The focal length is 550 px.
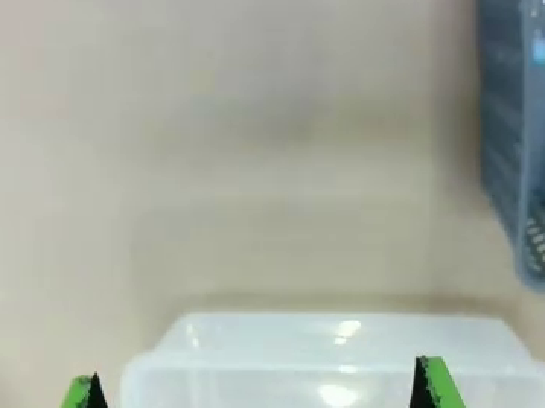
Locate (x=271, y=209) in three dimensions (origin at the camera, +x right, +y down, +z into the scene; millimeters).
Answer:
(-1, 4, 421)

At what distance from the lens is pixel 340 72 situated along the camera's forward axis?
15.03 inches

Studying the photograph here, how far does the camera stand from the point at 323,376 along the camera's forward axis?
47.0cm

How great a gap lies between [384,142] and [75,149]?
0.780 feet

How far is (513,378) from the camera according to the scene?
342 mm

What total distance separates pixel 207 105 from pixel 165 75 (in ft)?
0.127

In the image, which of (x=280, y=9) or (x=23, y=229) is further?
(x=23, y=229)

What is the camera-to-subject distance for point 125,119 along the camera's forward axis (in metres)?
0.407

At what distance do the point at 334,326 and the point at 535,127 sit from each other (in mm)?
225

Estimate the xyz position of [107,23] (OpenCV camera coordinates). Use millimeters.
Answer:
(-120, -135, 382)

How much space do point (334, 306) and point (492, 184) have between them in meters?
0.169

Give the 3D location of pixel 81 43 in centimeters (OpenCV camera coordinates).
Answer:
(-14.2, -12.4, 38.9)

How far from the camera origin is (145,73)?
1.291 feet

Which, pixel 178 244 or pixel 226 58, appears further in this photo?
pixel 178 244

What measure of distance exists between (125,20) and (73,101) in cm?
7.6

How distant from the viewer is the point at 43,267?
0.458 m

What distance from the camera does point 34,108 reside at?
409 millimetres

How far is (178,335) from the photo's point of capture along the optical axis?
44.5 cm

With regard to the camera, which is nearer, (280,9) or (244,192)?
(280,9)

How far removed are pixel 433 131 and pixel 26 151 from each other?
31.9 centimetres

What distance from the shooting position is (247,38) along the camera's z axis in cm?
37.9
